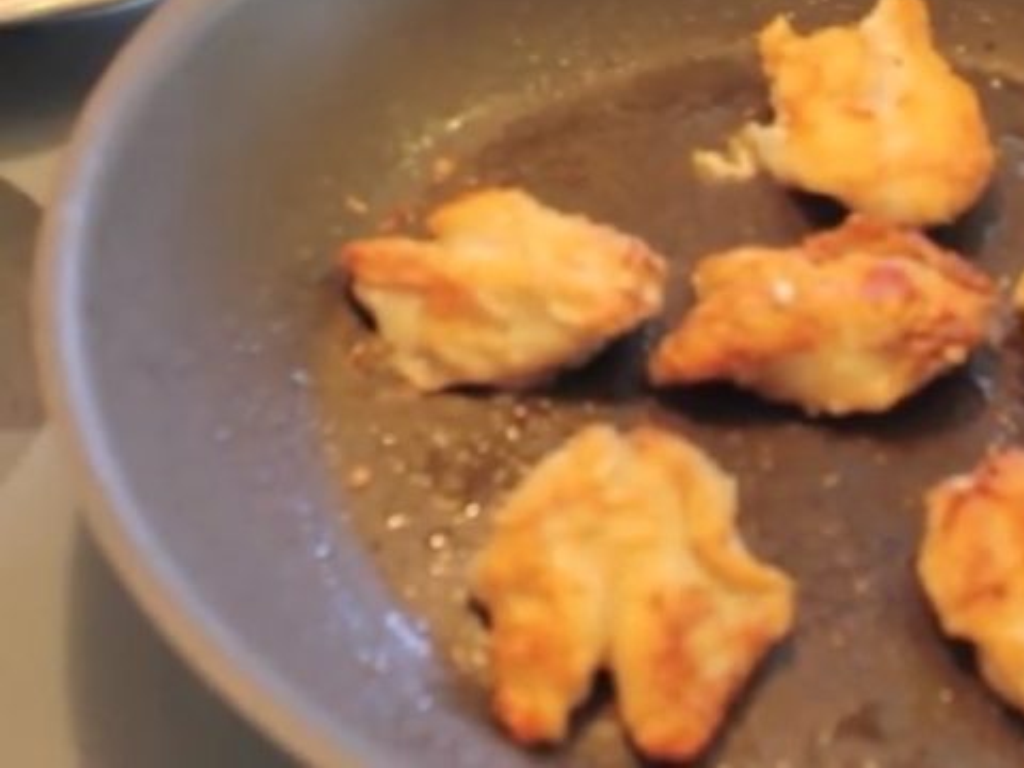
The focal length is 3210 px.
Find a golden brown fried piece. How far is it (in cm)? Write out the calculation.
Pixel: (828, 318)
Edge pixels: (658, 348), (990, 301)
Apparent size = √((990 − 658)² + (348 − 301)²) = 335 px
Actual size ≈ 6.2 cm
Depth = focal length × actual size ÷ apparent size = 3210 × 6.2 ÷ 335 = 59.4 cm
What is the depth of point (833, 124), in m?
0.64
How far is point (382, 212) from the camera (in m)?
0.64
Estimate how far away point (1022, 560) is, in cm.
55.1
